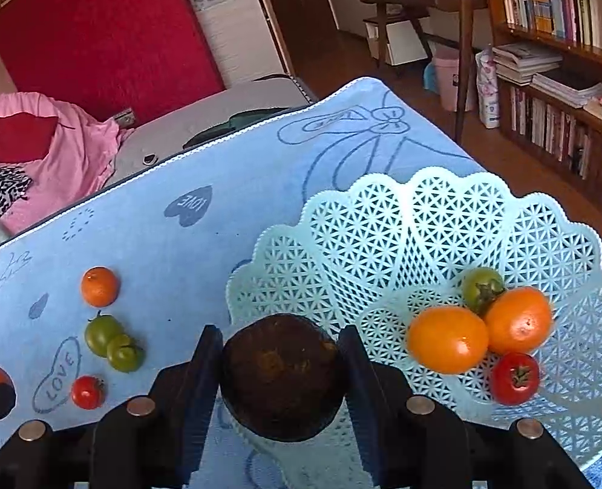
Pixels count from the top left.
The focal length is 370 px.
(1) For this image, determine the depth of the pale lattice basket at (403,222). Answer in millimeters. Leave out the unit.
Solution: 253
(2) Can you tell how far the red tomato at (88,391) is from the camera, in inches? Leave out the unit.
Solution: 9.2
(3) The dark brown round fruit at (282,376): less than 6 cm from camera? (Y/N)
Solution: N
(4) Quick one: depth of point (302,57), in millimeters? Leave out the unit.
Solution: 4027
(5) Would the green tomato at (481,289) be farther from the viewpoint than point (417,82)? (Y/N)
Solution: N
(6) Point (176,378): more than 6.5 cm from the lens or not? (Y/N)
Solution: Y
